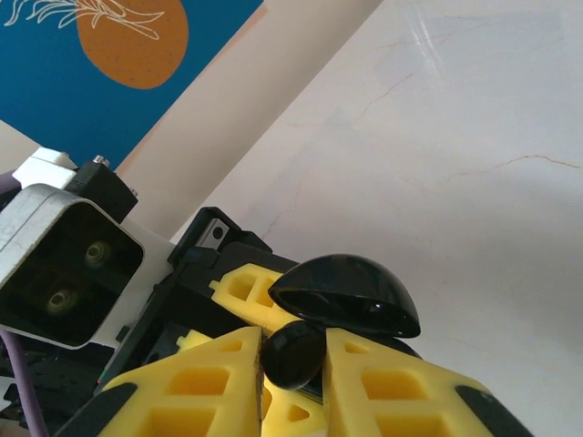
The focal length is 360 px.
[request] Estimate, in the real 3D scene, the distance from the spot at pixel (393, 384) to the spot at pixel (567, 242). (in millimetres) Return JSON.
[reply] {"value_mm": 246}
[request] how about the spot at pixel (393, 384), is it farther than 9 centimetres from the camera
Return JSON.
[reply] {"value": false}
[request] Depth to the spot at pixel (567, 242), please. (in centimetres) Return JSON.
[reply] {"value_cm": 24}
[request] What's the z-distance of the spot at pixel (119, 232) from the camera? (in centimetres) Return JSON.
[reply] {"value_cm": 13}
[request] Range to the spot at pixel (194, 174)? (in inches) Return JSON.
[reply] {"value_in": 26}
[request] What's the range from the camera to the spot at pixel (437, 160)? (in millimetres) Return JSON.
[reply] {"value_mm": 353}
